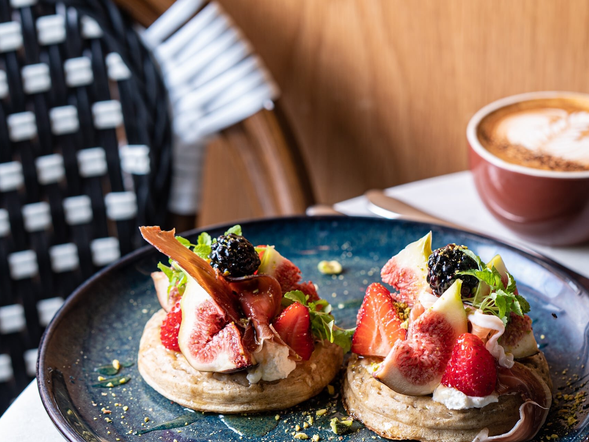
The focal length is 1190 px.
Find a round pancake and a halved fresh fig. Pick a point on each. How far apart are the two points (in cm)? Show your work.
Round pancake: pixel (231, 383), depth ≈ 53.7 cm
Halved fresh fig: pixel (426, 347), depth ≈ 51.1 cm
Offset across the image ≈ 8.7 cm
Depth offset = 53.7 - 51.1 = 2.6 cm
Total distance = √(offset across the image² + depth offset²) = √(8.7² + 2.6²) = 9.1 cm
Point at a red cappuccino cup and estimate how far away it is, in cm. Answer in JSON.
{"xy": [565, 169], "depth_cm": 66.3}
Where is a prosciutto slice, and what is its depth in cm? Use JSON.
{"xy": [194, 269], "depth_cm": 53.5}
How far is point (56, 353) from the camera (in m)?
0.554
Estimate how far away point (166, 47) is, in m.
0.740
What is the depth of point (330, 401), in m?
0.545
